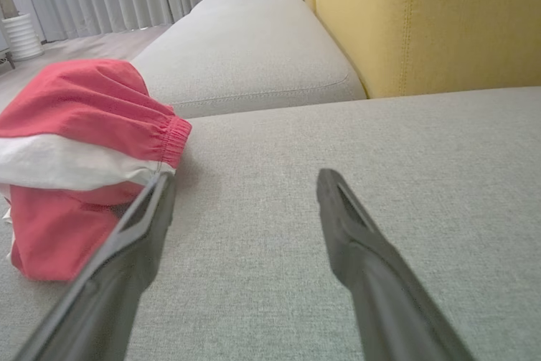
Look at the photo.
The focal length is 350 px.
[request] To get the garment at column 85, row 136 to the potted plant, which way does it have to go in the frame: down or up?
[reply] up
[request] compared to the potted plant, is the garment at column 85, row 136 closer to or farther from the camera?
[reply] closer
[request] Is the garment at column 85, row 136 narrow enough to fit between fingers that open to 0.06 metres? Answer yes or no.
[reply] No.
